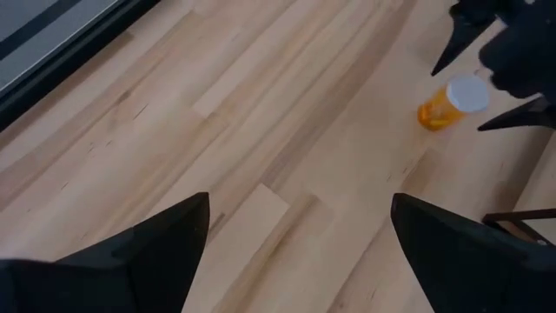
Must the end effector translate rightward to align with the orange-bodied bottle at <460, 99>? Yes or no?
Yes
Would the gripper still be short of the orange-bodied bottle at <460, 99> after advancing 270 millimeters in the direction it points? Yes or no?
No
